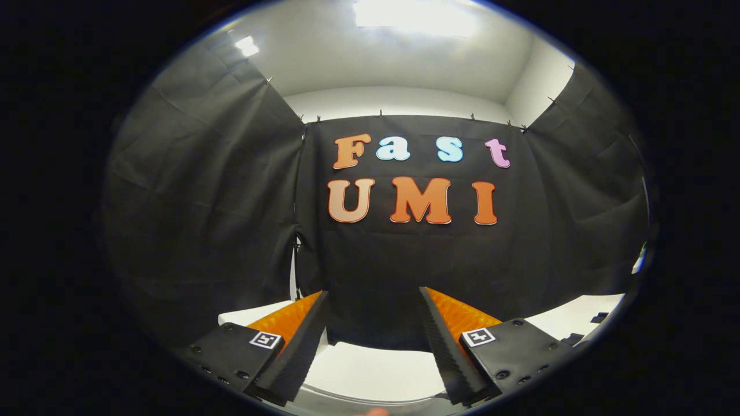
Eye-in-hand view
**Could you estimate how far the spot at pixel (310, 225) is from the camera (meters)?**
I'd say 1.34m.

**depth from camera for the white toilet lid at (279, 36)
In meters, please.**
I can't find the white toilet lid in this picture.

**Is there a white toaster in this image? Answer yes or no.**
No

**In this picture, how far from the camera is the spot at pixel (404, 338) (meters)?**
I'd estimate 1.05m.

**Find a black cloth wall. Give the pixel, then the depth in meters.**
(404, 260), 1.17m

